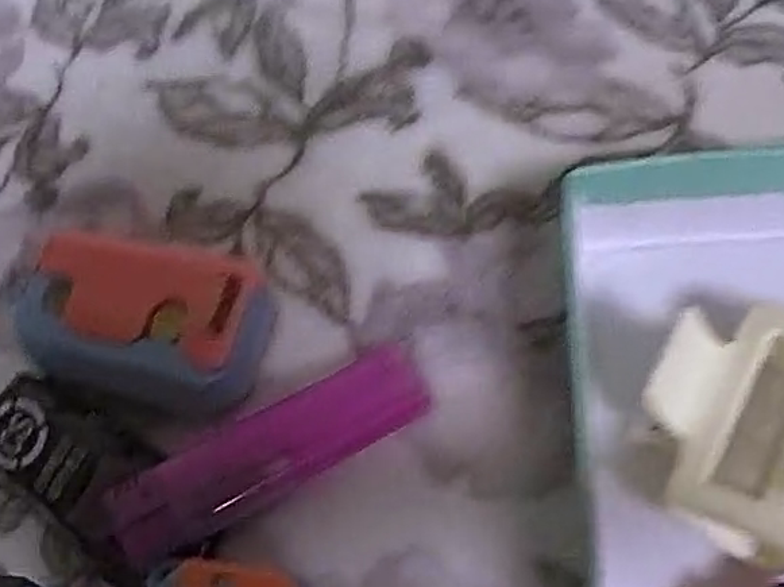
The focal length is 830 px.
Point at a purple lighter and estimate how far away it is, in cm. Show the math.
Position in the image: (240, 470)
Opposite edges: (114, 541), (415, 369)
Apparent size = sqrt((415 - 114)^2 + (541 - 369)^2) = 347 px
True size ≈ 8.1 cm
Distance = focal length * true size / apparent size = 830 * 8.1 / 347 = 19.4 cm
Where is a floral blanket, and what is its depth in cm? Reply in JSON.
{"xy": [323, 19], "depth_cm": 26.1}
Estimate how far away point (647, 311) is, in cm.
20.0
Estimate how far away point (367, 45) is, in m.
0.253
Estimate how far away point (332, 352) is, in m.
0.215
